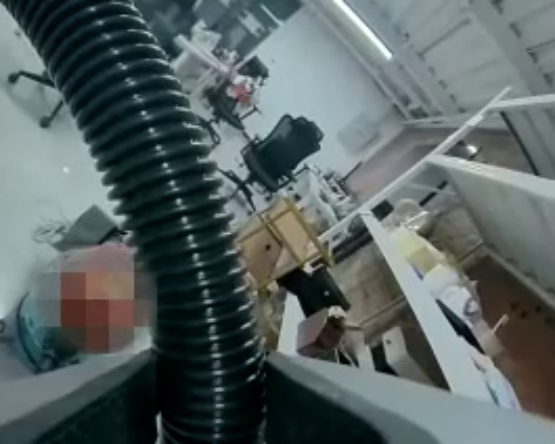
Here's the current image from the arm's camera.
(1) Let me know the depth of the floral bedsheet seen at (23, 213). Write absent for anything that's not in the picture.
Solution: absent
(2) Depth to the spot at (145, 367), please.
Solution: 3.7 inches.
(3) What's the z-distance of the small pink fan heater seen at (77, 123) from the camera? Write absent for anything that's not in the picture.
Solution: absent
